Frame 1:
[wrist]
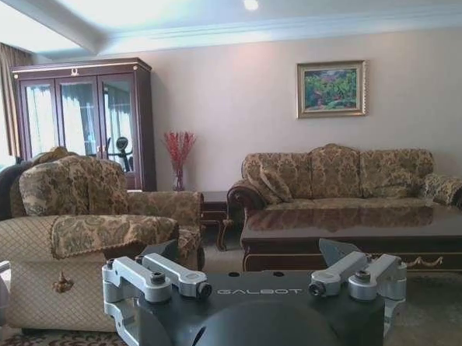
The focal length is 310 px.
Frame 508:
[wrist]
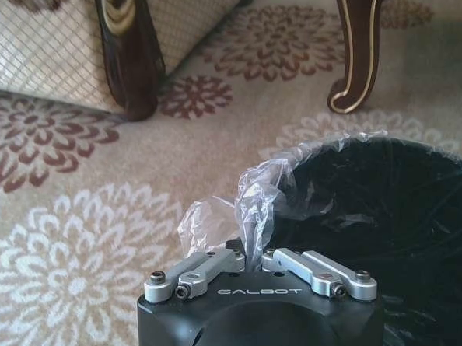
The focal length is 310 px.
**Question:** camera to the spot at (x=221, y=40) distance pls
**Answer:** About 3.4ft from the camera.

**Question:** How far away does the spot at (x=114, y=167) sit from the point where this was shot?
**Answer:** Close to 2.2ft.

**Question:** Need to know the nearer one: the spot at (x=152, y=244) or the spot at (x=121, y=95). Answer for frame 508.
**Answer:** Looks like the spot at (x=152, y=244).

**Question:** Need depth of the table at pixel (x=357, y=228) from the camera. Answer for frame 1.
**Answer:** Looks like 5.6ft.

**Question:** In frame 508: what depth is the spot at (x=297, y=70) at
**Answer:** That's 2.9ft.

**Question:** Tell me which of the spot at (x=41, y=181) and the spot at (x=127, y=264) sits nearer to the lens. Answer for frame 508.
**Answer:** The spot at (x=127, y=264).

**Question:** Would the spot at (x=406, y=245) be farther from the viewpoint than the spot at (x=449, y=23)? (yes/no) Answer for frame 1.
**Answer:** No.

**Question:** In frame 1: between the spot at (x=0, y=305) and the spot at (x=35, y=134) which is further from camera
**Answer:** The more distant is the spot at (x=35, y=134).

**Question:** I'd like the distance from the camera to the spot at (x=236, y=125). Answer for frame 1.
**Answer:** I'd say 11.8ft.

